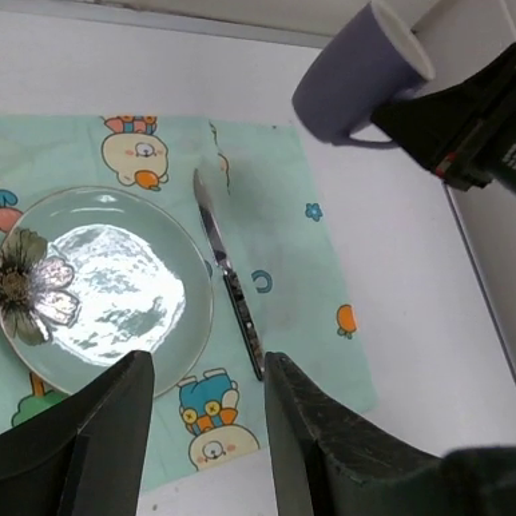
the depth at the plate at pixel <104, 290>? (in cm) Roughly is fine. ~48 cm
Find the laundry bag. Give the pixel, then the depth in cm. I don't see any laundry bag in this image.
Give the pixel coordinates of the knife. <229, 277>
